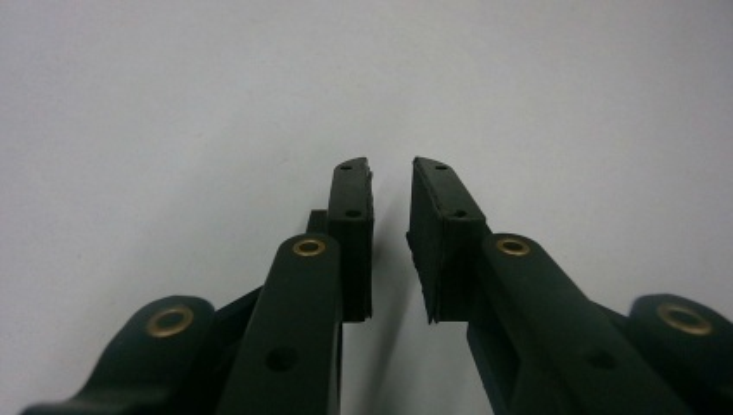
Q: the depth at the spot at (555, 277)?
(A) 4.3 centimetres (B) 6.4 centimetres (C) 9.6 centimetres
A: B
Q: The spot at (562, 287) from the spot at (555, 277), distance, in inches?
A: 0.1 inches
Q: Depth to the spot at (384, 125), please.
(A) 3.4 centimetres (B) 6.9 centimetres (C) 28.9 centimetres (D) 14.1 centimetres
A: D
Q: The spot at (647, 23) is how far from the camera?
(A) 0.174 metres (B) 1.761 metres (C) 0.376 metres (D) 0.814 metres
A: A
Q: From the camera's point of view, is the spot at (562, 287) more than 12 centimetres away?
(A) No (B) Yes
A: A
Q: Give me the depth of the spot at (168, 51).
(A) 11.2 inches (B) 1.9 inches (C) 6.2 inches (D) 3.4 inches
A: C
